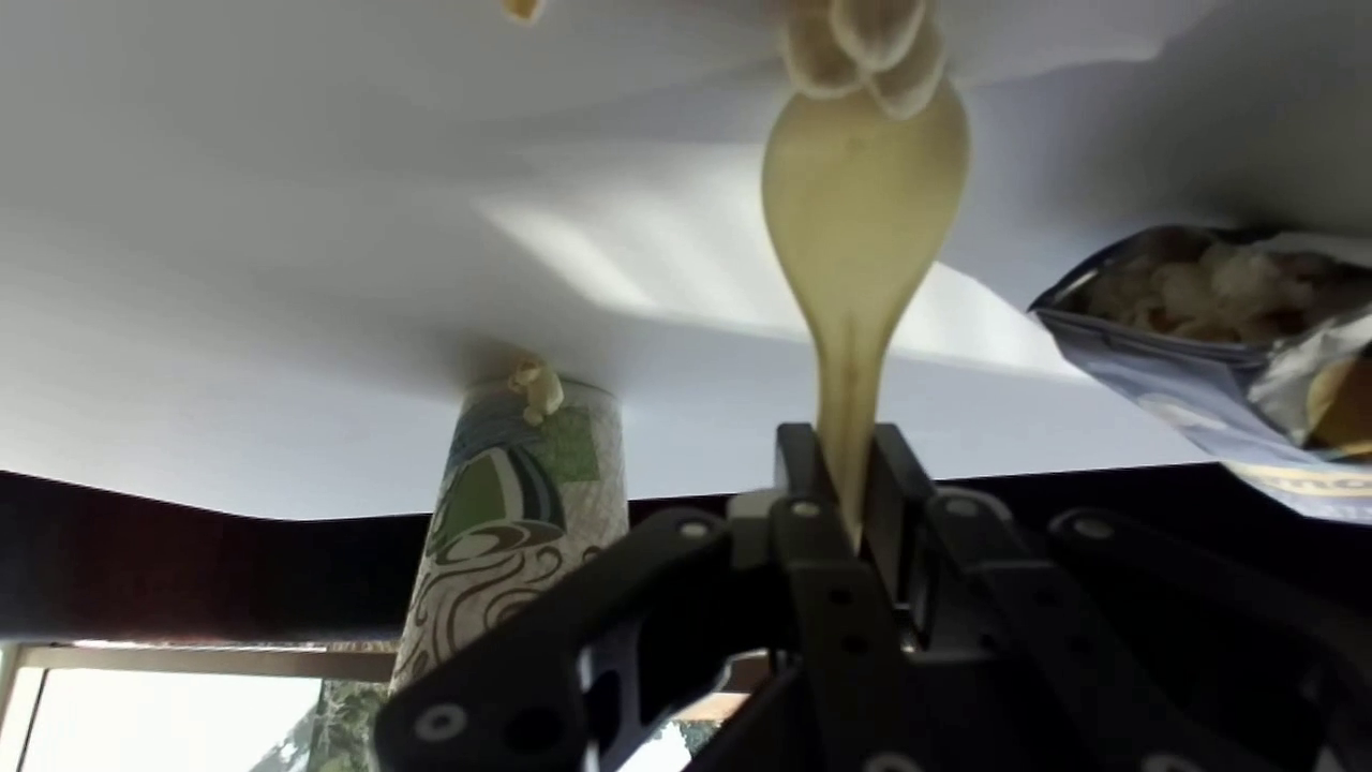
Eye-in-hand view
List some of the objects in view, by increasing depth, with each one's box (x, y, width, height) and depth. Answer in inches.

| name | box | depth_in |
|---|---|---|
| beige nut | [781, 0, 81, 99] | 4.7 |
| beige nut | [868, 23, 80, 97] | 4.9 |
| open snack bag | [1030, 226, 342, 299] | 5.6 |

